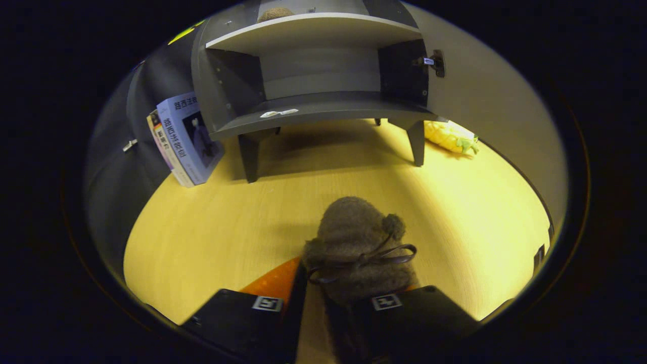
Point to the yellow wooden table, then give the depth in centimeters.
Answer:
[212,222], 20.1 centimeters

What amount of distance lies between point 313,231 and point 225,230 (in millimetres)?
124

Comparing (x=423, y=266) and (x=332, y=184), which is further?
(x=332, y=184)

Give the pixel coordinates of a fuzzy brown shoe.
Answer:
(356, 242)

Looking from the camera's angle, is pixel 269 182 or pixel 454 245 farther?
pixel 269 182

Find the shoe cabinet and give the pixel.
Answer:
[318, 76]

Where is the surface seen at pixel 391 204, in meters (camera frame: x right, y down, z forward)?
(0.084, 0.024, 0.208)

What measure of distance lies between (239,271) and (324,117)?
22.7cm

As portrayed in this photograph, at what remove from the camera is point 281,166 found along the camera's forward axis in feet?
0.978

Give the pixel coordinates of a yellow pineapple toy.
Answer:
(450, 136)

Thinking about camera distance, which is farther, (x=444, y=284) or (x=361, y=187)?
(x=361, y=187)

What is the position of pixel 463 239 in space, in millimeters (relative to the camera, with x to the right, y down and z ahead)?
(171, 74, 148)

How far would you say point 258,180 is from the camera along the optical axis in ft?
0.885

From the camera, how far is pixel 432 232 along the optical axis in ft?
0.547

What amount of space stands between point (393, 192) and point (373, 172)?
0.055m

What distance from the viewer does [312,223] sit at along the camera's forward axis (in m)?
0.194

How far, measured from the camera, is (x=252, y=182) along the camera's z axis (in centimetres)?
26.6

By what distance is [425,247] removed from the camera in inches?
6.02

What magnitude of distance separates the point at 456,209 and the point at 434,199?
0.134 ft

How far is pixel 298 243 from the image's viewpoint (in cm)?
17.4

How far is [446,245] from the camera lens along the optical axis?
14.9cm
